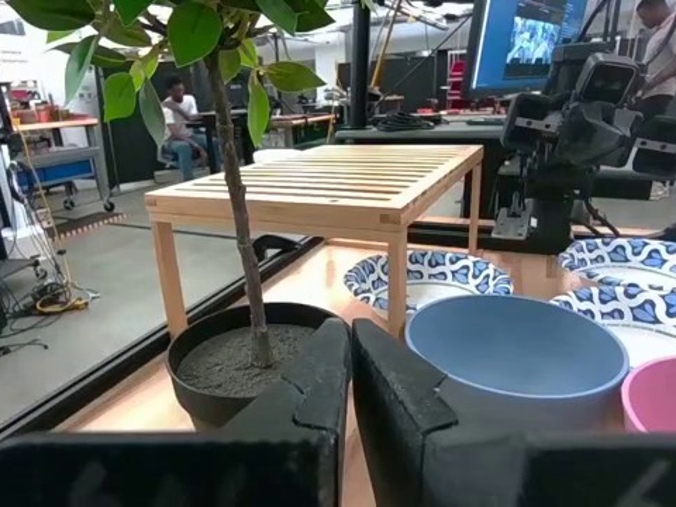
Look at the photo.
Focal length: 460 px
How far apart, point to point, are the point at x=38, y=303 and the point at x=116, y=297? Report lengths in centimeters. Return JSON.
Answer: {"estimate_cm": 42}
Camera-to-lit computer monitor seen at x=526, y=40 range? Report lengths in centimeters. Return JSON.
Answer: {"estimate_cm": 106}
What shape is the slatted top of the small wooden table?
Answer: The slatted top is rectangular.
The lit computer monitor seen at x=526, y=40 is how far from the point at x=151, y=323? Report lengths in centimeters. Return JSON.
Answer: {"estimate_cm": 204}
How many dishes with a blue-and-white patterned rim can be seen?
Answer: Three dishes with a blue-and-white patterned rim can be seen.
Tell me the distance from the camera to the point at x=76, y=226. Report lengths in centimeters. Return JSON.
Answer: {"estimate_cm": 400}
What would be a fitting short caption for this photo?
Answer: Robot gripper near a potted plant and dishes
